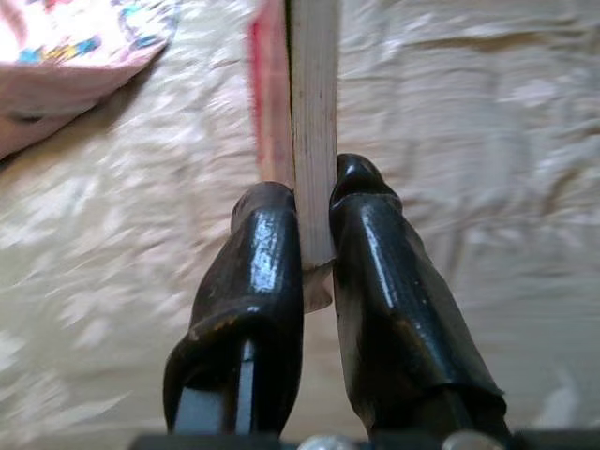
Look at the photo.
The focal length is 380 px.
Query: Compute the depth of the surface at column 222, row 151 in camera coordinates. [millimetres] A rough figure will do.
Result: 514
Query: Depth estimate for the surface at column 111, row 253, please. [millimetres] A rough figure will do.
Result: 435
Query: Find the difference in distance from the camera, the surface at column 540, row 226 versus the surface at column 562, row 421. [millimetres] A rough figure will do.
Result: 98
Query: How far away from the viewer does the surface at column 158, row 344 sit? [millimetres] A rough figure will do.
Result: 372
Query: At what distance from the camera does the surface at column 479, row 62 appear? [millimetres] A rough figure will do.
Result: 568
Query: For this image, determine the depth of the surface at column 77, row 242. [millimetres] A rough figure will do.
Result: 447
